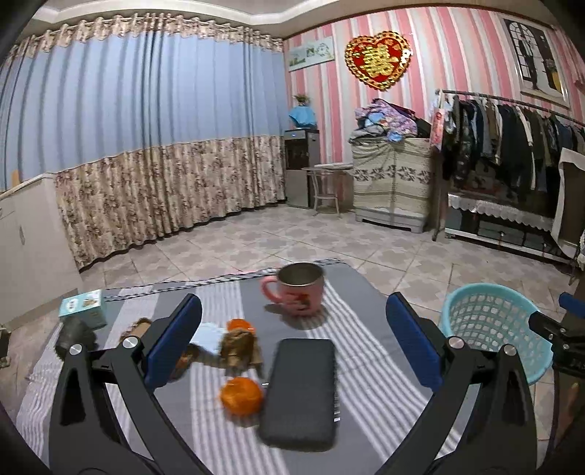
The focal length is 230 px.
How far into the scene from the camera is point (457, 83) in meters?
1.439

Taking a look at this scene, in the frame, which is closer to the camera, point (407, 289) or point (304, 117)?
point (407, 289)

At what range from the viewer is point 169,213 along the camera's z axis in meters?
2.133

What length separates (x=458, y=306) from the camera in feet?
1.083

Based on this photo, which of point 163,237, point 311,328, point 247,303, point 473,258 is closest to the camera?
point 311,328

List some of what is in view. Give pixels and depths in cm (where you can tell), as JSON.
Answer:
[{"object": "striped table", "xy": [365, 292], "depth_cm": 40.0}, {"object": "black case", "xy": [301, 387], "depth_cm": 21.1}, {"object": "clothes rack", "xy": [511, 145]}, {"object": "basket", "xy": [490, 318]}, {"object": "small teal box", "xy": [83, 306]}, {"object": "crumpled brown wrapper", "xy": [240, 345], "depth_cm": 25.2}]

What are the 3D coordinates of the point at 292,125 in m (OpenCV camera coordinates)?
(-0.001, -1.482, 2.895)

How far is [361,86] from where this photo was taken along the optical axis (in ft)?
7.135

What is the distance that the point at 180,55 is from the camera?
65.83 inches

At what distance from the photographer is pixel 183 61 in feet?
5.664

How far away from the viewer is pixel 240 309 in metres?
0.376

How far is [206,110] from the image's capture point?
2.142 metres

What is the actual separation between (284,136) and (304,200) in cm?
89.4

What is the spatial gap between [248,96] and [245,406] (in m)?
3.009

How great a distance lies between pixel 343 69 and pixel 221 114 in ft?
5.271

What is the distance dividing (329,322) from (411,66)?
105.14 inches

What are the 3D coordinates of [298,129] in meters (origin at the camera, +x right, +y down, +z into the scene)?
(0.069, -1.298, 2.651)

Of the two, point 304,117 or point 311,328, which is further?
point 304,117
